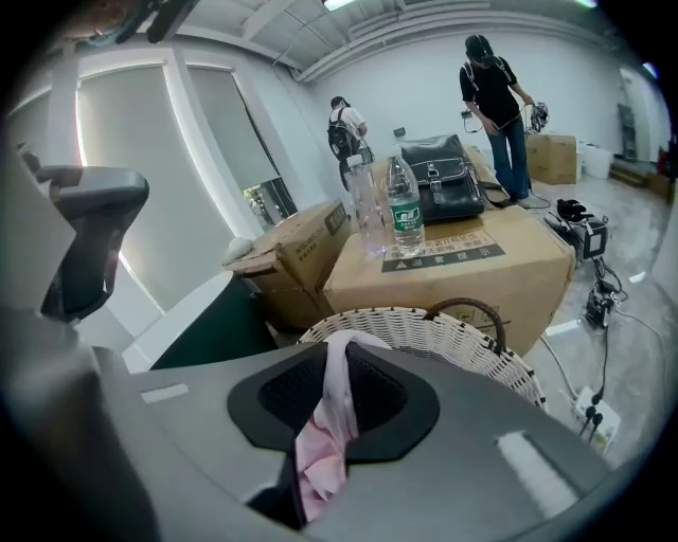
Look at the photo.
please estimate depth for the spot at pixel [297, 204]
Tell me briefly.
The spot at pixel [297, 204] lies at roughly 1.75 metres from the camera.

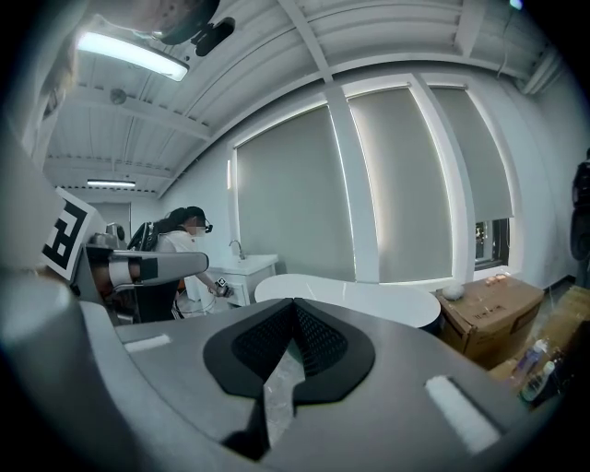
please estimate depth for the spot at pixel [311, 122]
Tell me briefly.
The spot at pixel [311, 122] lies at roughly 1.38 metres from the camera.

